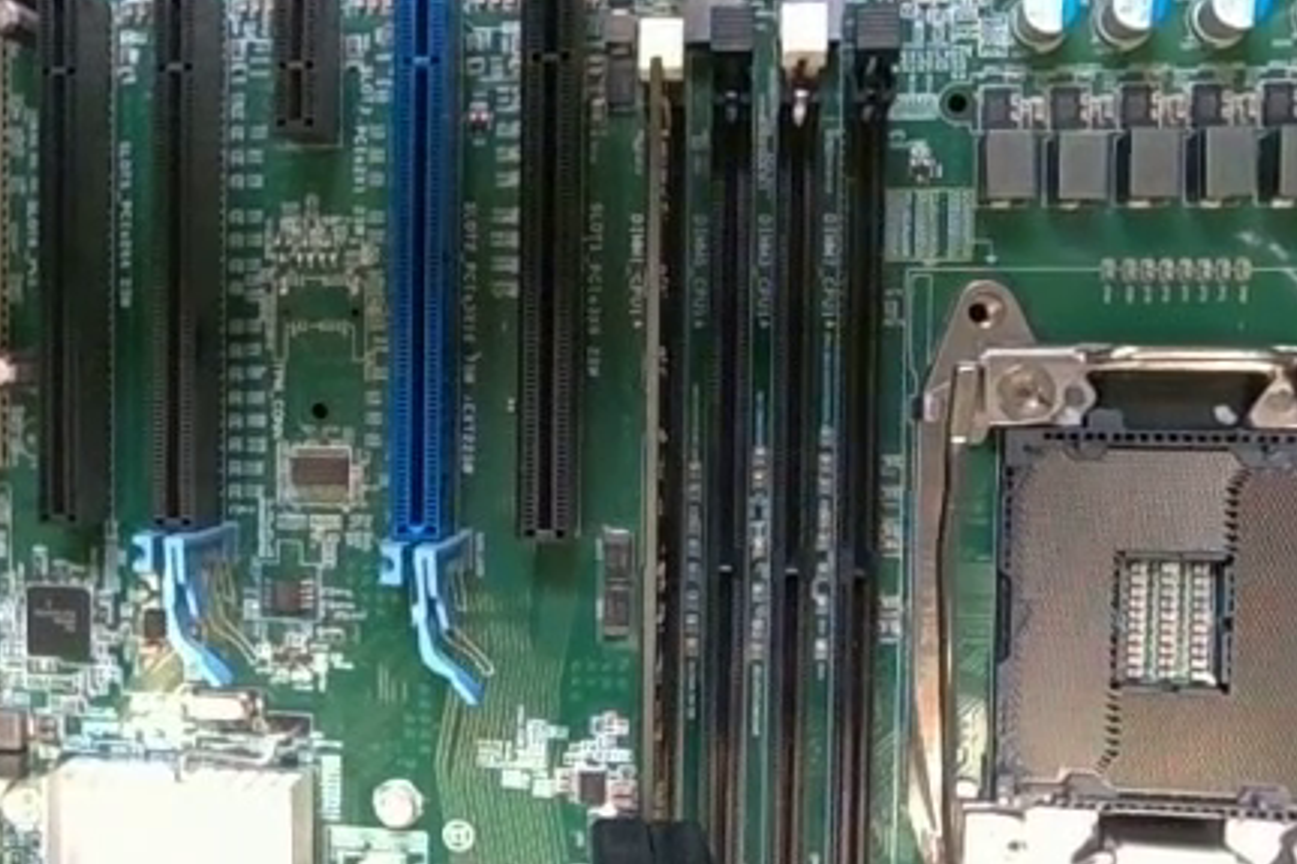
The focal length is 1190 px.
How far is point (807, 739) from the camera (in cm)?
18.8
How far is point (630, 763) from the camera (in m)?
0.194
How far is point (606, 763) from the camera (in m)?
0.194
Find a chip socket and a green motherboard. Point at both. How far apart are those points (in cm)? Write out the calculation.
Chip socket: at (1175, 567), depth: about 18.1 cm
Green motherboard: at (940, 260), depth: about 18.5 cm
Gap in the image plane: about 5.9 cm
Depth gap = 18.5 - 18.1 = 0.4 cm
Total distance = sqrt(gap in the image plane^2 + depth gap^2) = sqrt(5.9^2 + 0.4^2) = 5.9 cm
